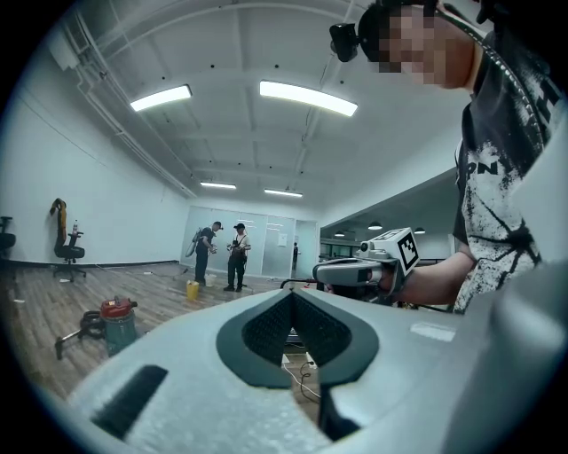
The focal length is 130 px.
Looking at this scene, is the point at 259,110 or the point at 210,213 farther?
the point at 210,213

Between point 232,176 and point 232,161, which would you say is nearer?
point 232,161

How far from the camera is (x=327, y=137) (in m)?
2.86

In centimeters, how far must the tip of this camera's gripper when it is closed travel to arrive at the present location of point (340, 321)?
5.6

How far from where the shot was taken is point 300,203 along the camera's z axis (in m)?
5.45

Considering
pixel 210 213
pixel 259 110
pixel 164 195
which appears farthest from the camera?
pixel 210 213

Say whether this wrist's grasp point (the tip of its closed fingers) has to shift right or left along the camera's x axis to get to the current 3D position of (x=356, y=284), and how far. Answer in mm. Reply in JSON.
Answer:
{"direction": "right", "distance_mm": 84}

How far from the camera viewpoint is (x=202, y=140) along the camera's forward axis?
3.11 m

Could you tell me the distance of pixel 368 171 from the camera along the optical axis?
2.64 m

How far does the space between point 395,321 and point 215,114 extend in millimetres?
3850

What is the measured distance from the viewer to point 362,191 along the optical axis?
287.3 centimetres

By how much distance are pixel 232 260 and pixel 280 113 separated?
11.574ft

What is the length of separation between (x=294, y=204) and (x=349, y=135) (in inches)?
128.51

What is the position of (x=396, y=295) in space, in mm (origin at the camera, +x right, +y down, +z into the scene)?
(186, 124, 178)

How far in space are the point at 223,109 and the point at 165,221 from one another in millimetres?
3961

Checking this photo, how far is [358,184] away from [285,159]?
221.5 centimetres

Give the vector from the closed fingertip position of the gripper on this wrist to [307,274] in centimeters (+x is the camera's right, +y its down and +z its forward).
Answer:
(76.4, 196.7, 502.9)

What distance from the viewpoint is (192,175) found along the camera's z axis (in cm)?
351.3

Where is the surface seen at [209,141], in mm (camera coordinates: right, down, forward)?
(-2254, -2359, 3150)

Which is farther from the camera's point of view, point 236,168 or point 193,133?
point 236,168

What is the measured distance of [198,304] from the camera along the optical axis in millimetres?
1859

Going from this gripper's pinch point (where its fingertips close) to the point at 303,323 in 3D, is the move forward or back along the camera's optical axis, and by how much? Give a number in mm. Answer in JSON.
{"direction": "back", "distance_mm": 21}

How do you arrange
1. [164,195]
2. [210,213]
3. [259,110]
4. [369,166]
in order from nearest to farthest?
[259,110], [369,166], [164,195], [210,213]

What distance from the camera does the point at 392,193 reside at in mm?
1960

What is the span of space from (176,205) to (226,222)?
2058mm

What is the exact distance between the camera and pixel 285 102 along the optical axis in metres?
2.13

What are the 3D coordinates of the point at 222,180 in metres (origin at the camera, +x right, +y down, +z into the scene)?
(-2.630, -1.746, 4.922)
